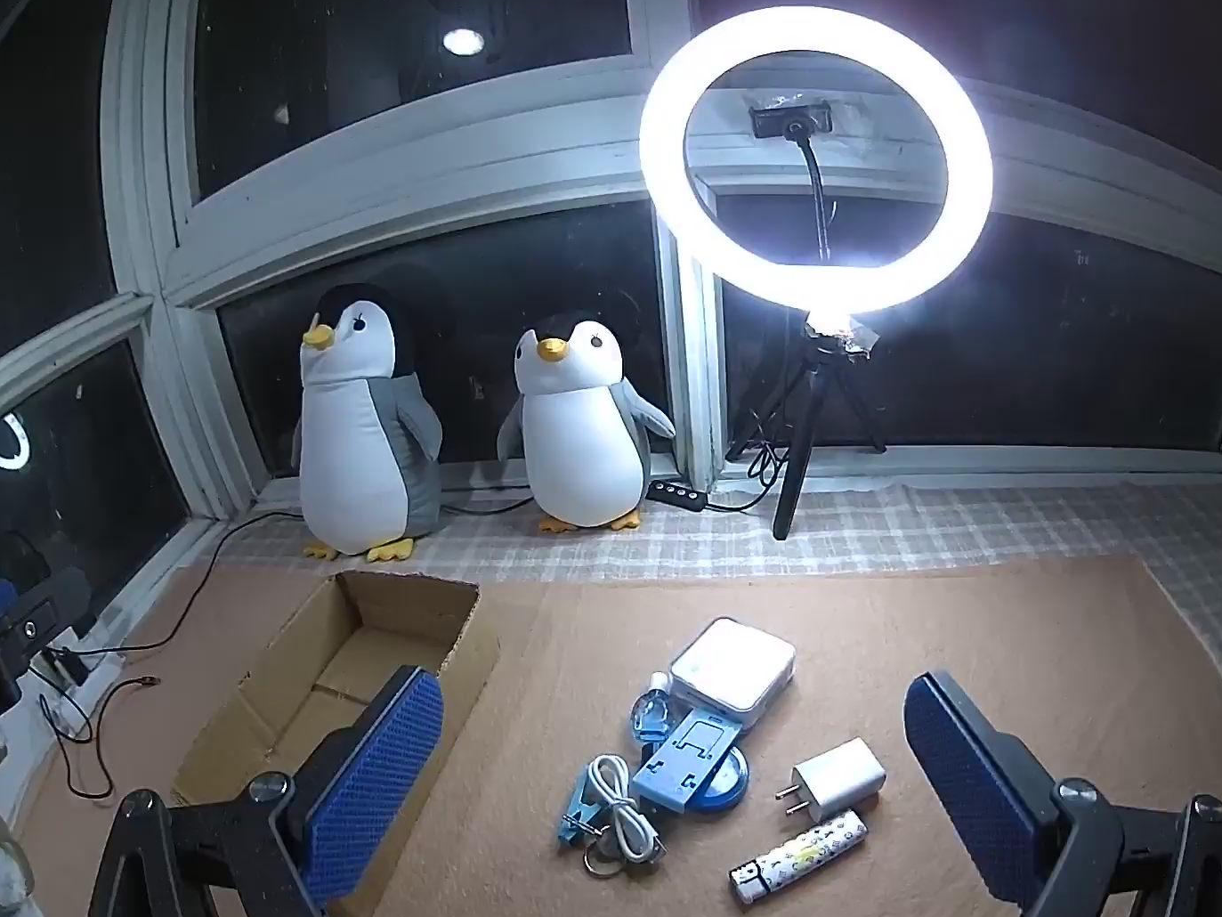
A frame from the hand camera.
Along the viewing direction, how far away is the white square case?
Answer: 361 millimetres
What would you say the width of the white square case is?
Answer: 74 millimetres
